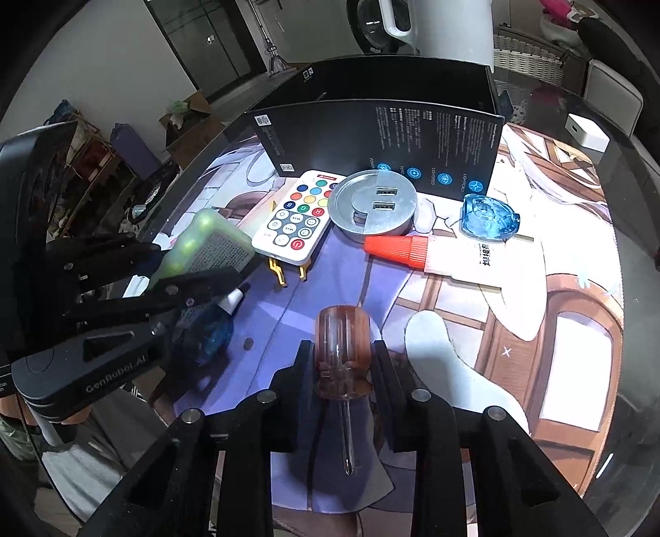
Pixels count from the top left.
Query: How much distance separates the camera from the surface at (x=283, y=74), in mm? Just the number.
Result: 1705
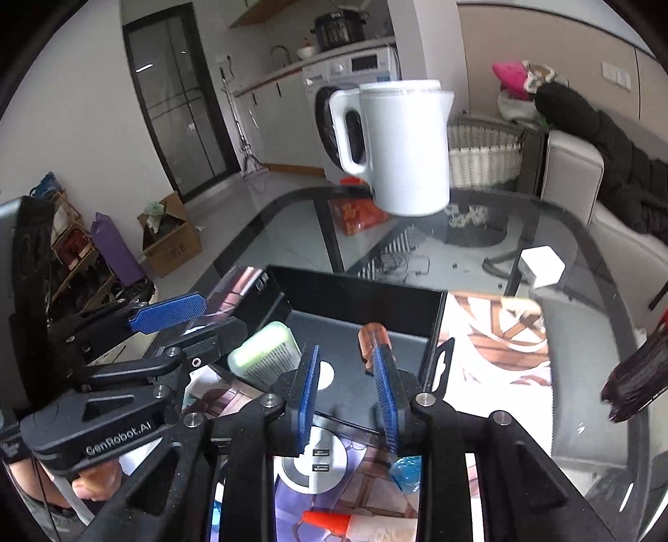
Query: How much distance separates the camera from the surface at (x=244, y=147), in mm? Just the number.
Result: 2207
